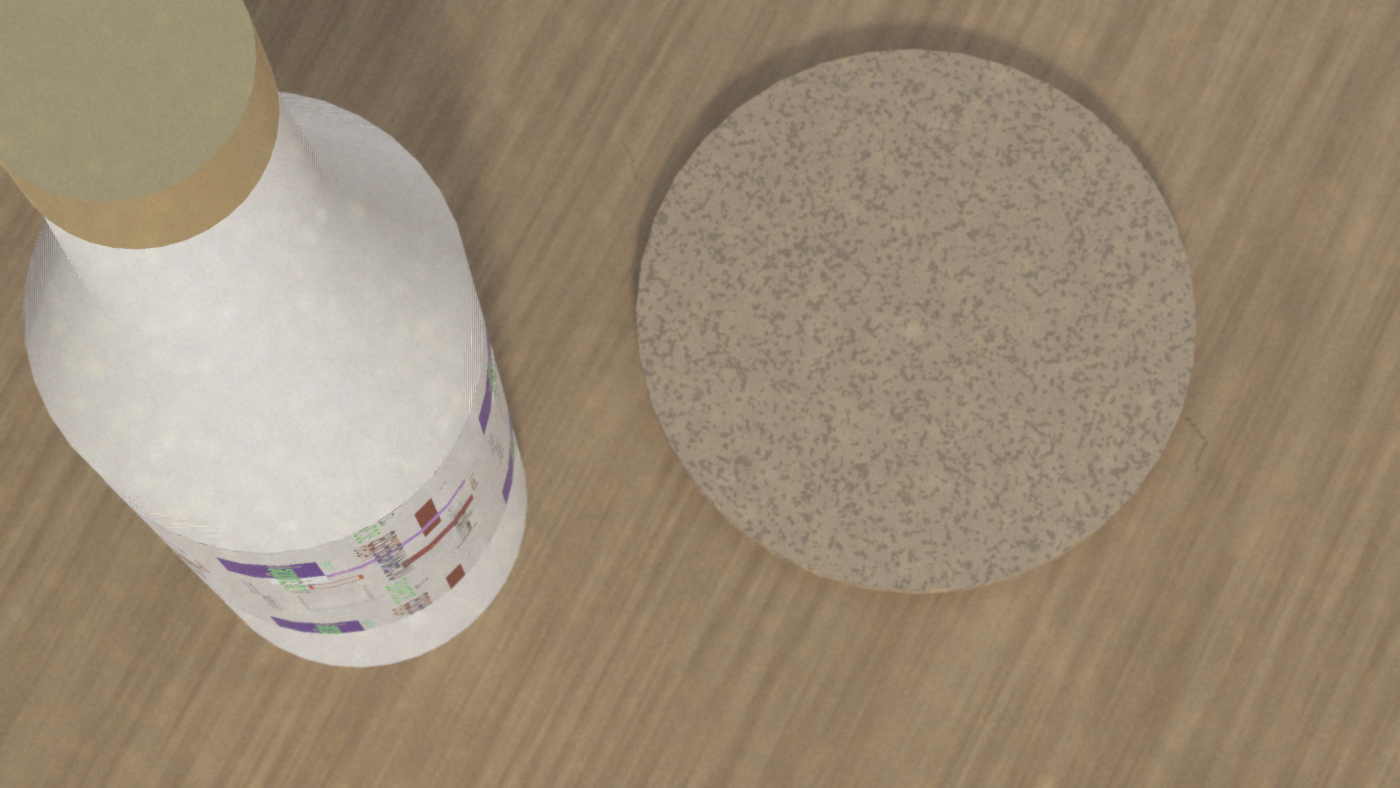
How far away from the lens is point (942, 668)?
508 mm

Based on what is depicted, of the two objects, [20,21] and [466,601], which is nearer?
[20,21]

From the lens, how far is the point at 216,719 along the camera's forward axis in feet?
1.657

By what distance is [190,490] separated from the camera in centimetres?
36.7

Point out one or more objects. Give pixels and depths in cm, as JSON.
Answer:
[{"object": "bottle", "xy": [258, 328], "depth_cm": 33.9}]

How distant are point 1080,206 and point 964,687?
0.092 metres

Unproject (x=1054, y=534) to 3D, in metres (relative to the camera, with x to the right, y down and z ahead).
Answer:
(0.064, 0.025, 0.509)

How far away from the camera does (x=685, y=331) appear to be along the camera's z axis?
51.8 cm

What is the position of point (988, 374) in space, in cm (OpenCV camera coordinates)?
(5.3, -0.4, 51.6)

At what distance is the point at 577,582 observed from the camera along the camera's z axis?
0.511 meters

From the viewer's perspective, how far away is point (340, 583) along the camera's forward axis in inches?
16.73

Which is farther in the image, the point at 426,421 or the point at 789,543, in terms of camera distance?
the point at 789,543

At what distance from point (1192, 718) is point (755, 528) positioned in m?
0.085

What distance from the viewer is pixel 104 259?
31.1cm

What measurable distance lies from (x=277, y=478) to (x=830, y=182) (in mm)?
185

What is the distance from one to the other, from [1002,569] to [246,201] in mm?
232

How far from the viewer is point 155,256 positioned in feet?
1.009

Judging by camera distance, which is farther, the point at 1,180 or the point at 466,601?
the point at 1,180
